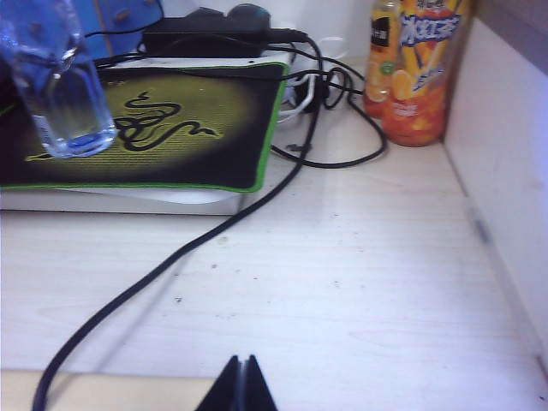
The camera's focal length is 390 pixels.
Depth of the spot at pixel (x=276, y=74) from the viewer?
The depth is 430 millimeters.
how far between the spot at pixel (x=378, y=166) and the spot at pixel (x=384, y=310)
It comes to 180 millimeters.
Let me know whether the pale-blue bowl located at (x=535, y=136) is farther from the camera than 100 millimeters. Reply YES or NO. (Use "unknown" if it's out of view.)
unknown
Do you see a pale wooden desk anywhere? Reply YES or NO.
YES.
